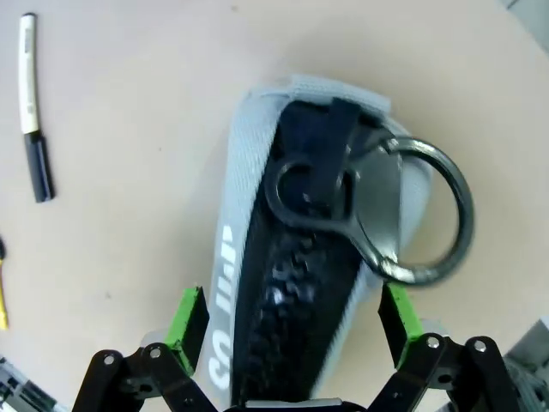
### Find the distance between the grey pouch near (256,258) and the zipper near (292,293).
About 1.7 cm

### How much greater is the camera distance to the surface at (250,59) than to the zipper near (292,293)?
About 4.1 cm

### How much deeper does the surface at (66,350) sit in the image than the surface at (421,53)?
About 11.6 cm

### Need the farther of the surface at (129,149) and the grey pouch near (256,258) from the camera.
The surface at (129,149)

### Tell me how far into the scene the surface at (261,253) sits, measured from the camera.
About 10.7 cm

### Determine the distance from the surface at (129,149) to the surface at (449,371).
About 19.0 cm

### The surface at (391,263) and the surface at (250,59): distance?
About 11.8 cm

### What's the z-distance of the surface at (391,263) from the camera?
About 10.1 cm

